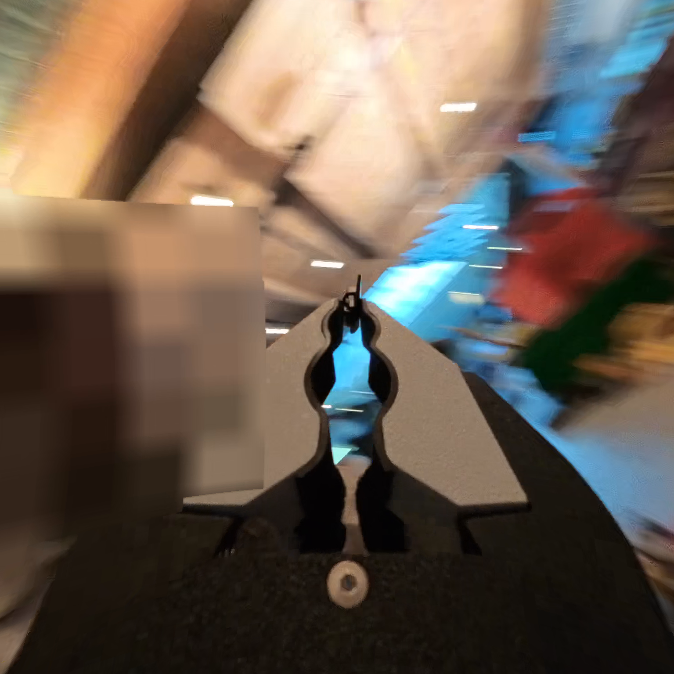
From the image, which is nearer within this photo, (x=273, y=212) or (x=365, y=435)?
(x=273, y=212)

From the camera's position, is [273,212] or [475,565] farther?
[273,212]

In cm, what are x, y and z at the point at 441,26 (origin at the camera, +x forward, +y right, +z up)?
(347.9, 104.6, 305.9)

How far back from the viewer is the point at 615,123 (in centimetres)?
45.6

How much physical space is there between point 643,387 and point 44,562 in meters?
0.61

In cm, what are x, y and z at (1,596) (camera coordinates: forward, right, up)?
(29.0, -26.2, -20.4)

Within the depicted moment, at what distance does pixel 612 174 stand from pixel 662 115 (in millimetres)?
126

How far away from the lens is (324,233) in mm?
4687

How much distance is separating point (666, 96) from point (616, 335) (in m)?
0.35

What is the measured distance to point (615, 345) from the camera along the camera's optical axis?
582mm

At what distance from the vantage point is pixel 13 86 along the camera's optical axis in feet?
4.76

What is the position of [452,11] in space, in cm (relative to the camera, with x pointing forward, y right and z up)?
(343.7, 114.6, 317.6)

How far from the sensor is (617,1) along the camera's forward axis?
12.196ft

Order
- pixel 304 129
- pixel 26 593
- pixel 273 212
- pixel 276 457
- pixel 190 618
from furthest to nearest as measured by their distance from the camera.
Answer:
pixel 273 212
pixel 304 129
pixel 26 593
pixel 276 457
pixel 190 618

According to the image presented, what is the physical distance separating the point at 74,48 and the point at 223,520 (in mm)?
2209

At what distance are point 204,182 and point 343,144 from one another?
1561mm

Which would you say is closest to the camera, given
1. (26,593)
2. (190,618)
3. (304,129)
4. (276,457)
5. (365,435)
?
(190,618)

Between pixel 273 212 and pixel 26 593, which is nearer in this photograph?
pixel 26 593

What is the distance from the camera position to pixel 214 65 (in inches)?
74.63

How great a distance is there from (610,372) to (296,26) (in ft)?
10.54

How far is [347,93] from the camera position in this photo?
10.867 feet

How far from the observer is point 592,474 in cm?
31.3

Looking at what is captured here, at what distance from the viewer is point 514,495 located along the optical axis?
63 millimetres
